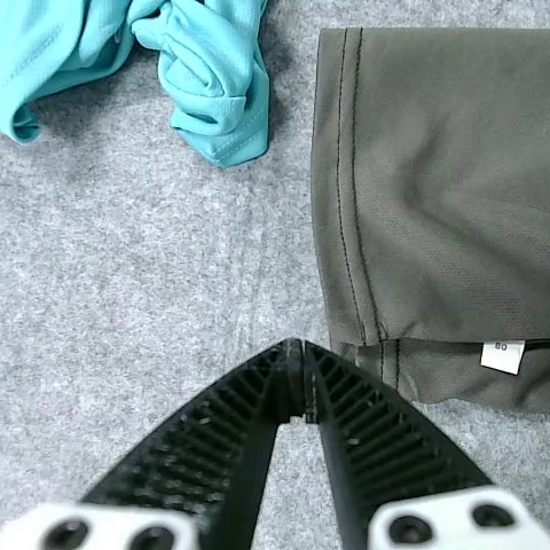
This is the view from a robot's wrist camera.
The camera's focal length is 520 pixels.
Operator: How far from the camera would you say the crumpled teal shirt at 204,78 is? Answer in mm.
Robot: 199
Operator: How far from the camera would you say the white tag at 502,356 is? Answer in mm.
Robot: 212
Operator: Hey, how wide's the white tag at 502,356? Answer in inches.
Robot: 0.6
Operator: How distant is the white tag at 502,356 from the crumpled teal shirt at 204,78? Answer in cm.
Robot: 16.0
